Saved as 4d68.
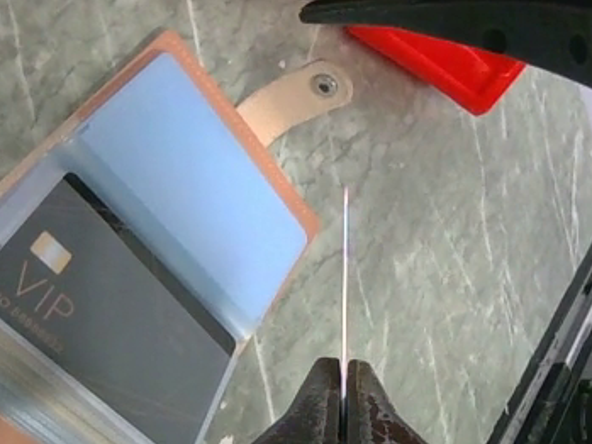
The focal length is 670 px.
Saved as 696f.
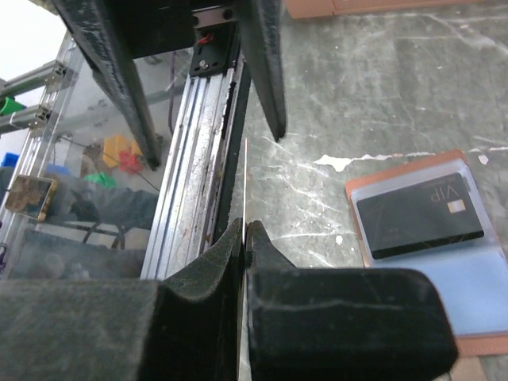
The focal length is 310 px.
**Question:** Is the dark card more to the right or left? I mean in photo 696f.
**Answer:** Right.

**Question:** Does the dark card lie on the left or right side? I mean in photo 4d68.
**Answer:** Left.

